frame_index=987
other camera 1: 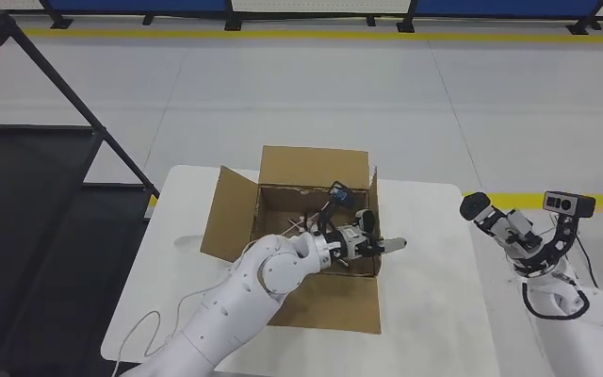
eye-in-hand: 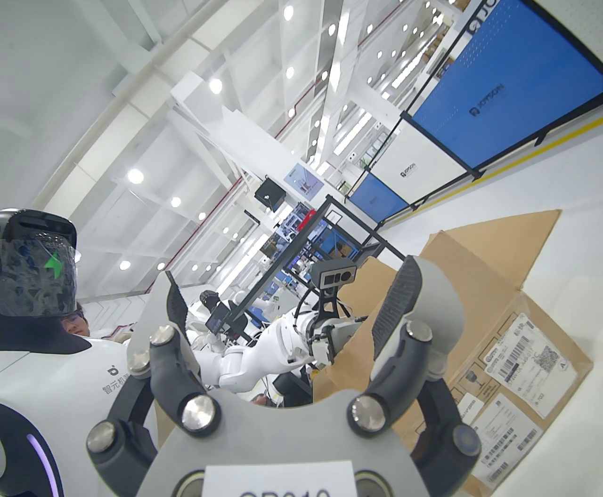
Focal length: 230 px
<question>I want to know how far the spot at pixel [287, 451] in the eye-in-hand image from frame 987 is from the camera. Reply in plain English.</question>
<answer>Maybe 2.1 in.</answer>
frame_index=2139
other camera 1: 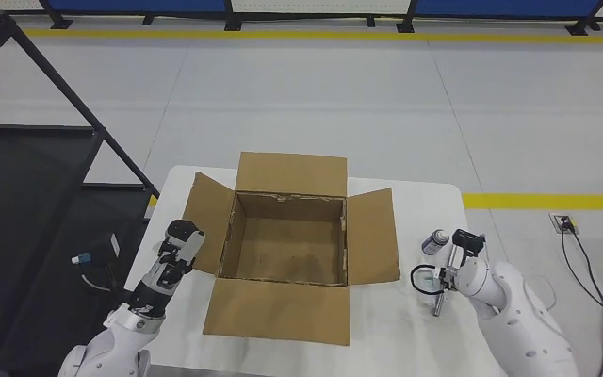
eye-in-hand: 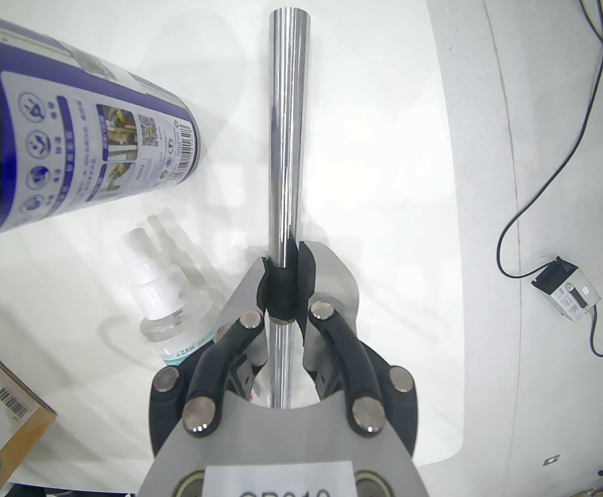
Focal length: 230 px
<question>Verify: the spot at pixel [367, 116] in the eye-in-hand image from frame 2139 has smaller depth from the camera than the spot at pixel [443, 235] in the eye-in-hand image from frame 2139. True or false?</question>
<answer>true</answer>
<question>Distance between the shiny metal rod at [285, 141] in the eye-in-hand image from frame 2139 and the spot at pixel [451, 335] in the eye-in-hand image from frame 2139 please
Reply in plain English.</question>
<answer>About 6.3 in, straight-line.</answer>
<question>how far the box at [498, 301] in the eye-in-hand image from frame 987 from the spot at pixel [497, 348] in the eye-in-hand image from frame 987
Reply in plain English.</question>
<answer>It comes to 2.3 in.</answer>
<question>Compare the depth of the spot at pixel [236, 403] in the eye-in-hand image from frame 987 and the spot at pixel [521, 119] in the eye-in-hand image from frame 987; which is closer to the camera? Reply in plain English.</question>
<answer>That would be the spot at pixel [236, 403] in the eye-in-hand image from frame 987.</answer>
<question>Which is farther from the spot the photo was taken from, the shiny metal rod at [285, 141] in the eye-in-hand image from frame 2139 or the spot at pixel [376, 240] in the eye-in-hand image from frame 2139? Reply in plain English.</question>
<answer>The spot at pixel [376, 240] in the eye-in-hand image from frame 2139 is farther.</answer>
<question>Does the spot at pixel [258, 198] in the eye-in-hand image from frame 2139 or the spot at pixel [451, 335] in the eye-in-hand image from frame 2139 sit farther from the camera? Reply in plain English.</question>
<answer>The spot at pixel [451, 335] in the eye-in-hand image from frame 2139 is further.</answer>
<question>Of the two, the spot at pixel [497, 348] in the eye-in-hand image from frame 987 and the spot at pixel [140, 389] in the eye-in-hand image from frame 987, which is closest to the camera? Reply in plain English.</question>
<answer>I'd say the spot at pixel [140, 389] in the eye-in-hand image from frame 987.</answer>
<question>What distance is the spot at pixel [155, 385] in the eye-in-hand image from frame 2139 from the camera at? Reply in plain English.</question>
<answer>It's 2.6 in away.</answer>
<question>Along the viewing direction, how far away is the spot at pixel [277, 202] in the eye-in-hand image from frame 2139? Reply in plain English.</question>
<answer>It's 4.2 in away.</answer>
